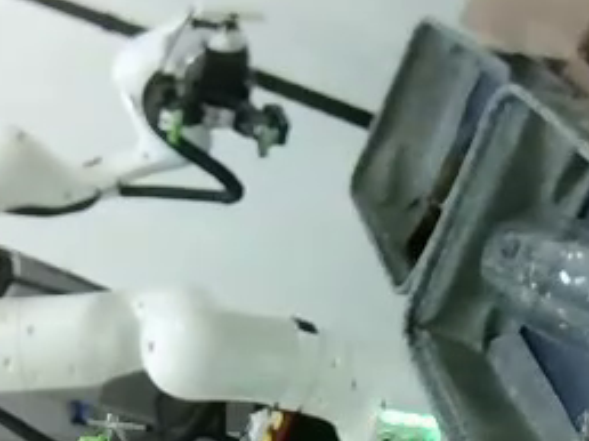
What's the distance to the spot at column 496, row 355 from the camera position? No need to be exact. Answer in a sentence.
The camera's distance to the spot at column 496, row 355 comes out to 0.66 m.
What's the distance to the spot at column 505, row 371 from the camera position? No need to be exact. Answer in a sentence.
The camera's distance to the spot at column 505, row 371 comes out to 0.63 m.
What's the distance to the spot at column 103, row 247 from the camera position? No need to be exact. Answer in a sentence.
The camera's distance to the spot at column 103, row 247 comes out to 1.93 m.
